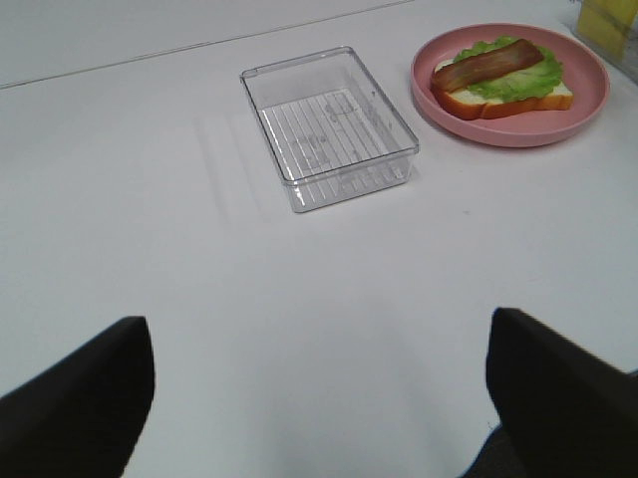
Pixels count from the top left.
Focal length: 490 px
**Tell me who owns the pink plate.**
I can't tell from the photo who owns the pink plate.

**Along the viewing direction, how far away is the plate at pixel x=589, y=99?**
approx. 535 mm

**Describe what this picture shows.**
A white tabletop holds an empty wire basket and a pink plate with an open sandwich of bread, lettuce and a brown strip like bacon, with dark gripper fingers at the lower edges and part of a yellow object in the top right corner.

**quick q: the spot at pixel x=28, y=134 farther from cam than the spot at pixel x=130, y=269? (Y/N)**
Y

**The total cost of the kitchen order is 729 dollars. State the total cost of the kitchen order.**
The total cost of the kitchen order is 729 dollars.

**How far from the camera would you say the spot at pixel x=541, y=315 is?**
approx. 389 mm

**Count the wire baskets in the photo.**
There is one wire basket.

